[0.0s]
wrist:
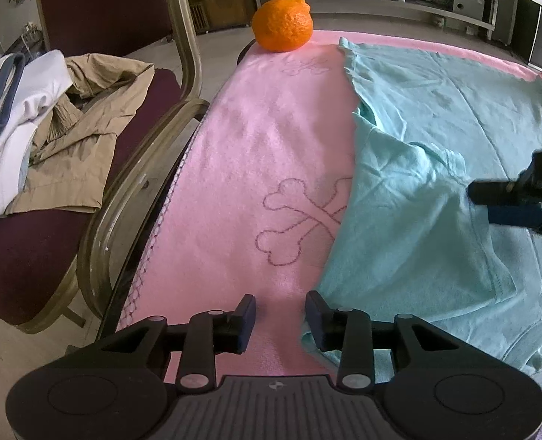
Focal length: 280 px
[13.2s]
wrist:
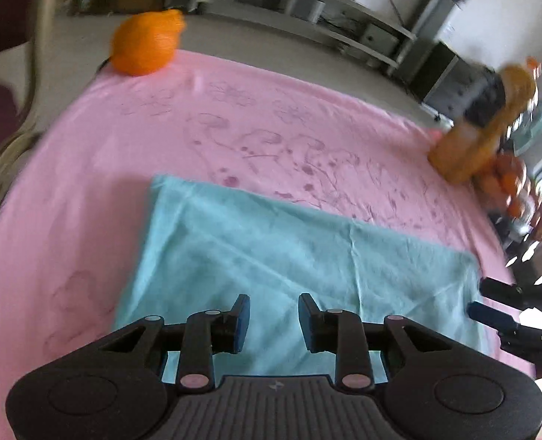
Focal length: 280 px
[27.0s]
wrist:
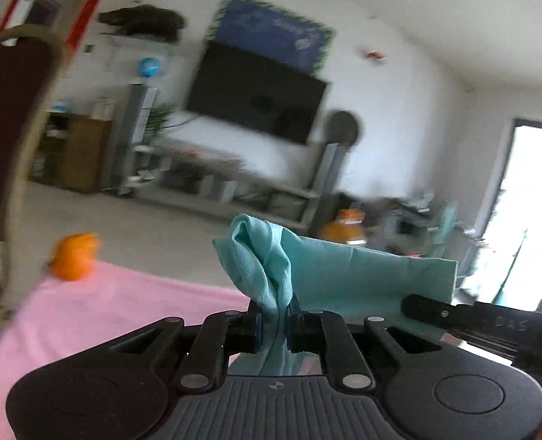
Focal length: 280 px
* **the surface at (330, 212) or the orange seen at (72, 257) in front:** the orange seen at (72, 257)
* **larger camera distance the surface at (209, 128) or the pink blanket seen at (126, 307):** the surface at (209, 128)
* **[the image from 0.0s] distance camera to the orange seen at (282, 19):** 12.8 inches
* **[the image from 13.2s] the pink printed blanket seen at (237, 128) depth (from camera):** 11.9 inches
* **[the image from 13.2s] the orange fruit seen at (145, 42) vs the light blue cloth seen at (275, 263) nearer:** the light blue cloth
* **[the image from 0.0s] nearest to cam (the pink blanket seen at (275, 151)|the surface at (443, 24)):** the pink blanket seen at (275, 151)
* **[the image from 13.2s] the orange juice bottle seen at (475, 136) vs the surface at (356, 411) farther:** the orange juice bottle seen at (475, 136)
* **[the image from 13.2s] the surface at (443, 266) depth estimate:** 11.0 inches
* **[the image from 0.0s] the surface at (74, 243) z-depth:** 7.5 inches
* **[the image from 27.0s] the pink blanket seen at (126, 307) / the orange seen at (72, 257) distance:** 6.1 inches
